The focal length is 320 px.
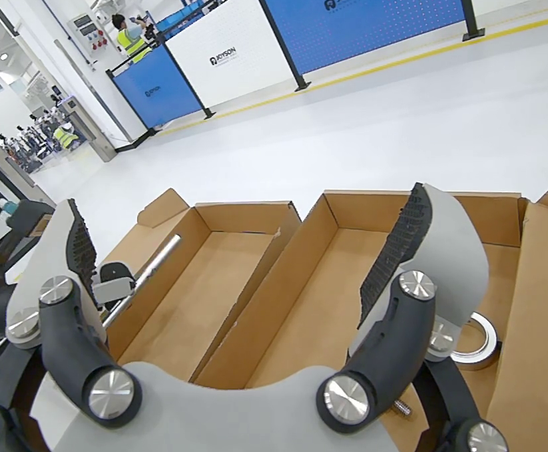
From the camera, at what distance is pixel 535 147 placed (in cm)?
131.1

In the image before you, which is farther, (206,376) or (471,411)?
(206,376)

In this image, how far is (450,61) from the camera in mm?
2098

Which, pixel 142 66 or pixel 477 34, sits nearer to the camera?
pixel 477 34

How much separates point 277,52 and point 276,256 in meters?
3.02

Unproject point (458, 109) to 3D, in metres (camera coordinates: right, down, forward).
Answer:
(0.958, -0.600, 1.701)

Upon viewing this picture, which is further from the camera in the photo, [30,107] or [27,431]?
[30,107]

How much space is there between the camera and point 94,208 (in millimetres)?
3225

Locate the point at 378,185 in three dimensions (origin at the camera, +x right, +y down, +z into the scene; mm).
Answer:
(472, -181, 1573)

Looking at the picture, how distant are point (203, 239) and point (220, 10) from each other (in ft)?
9.94

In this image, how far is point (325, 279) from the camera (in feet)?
1.38

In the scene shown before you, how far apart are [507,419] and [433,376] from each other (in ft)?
0.59

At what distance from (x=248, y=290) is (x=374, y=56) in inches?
116.01

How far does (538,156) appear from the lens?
1.28 metres

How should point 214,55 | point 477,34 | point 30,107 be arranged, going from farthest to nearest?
point 30,107 > point 214,55 > point 477,34

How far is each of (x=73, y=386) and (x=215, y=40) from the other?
11.705ft

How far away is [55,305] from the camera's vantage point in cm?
7.4

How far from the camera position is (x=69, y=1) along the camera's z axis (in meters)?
3.14

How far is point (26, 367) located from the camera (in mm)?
73

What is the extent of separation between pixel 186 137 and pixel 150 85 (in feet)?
3.10

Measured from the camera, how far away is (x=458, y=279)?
0.284ft

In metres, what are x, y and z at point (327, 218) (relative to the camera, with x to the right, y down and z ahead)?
(0.063, -0.006, 0.445)

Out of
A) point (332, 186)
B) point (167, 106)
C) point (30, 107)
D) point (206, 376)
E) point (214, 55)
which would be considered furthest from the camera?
point (30, 107)
